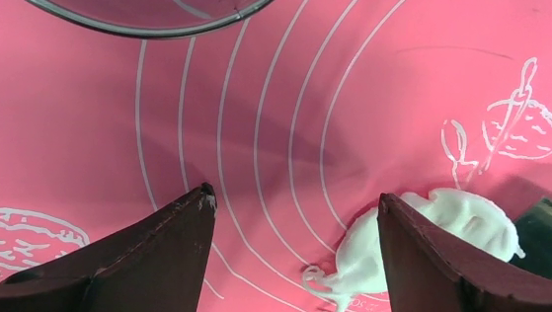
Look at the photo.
**Question:** Tell me if pixel [373, 217] is farther away than pixel [30, 195].
**Answer:** Yes.

**Question:** Which is farther from the spot the photo was taken from, pixel [223, 72] or pixel [493, 221]?
**Answer:** Pixel [493, 221].

**Question:** How far apart, point to point, are pixel [87, 117] and pixel [30, 195], in mm?
**Answer:** About 35 millimeters.

**Question:** Let me know the depth of pixel [87, 117]. In mm, please.
**Answer:** About 128 millimeters.

**Question:** What's the distance from my viewpoint to pixel [418, 87], in mm?
**Answer:** About 142 millimeters.

**Question:** depth from camera for pixel [210, 161]
In mm, please.
**Answer:** About 145 millimeters.

**Question:** Estimate the real-world distance between pixel [210, 161] and pixel [418, 87]. In mm, please.
**Answer:** About 74 millimeters.

